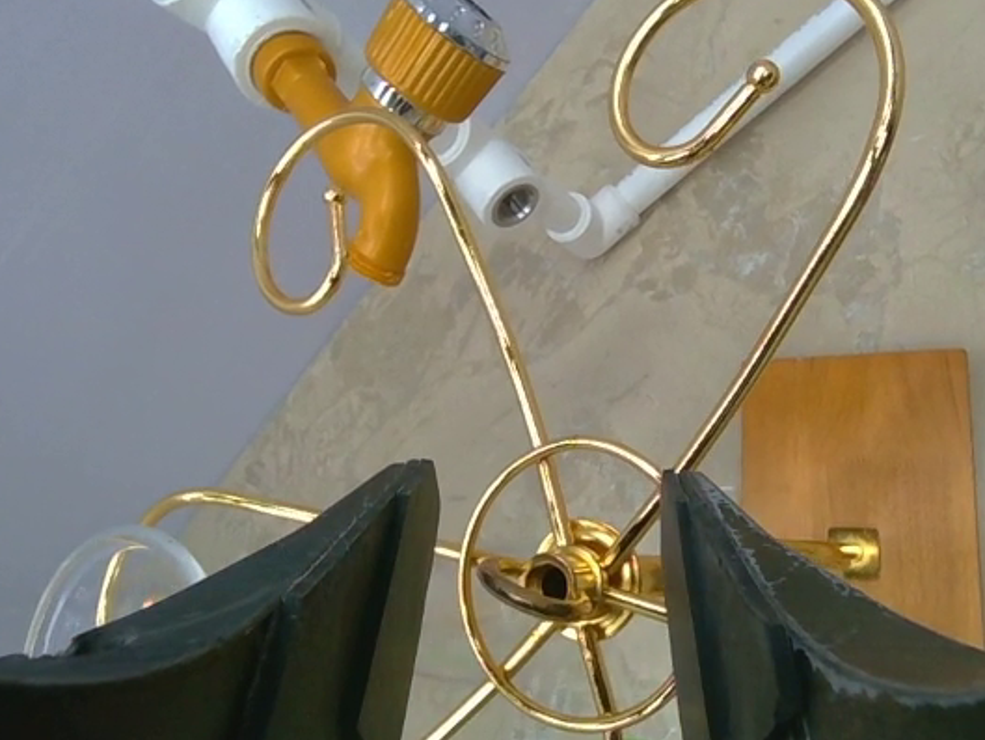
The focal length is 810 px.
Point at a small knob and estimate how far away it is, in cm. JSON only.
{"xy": [434, 43], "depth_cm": 22.6}
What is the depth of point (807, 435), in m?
0.442
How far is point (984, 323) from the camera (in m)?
0.431
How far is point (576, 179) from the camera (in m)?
0.575
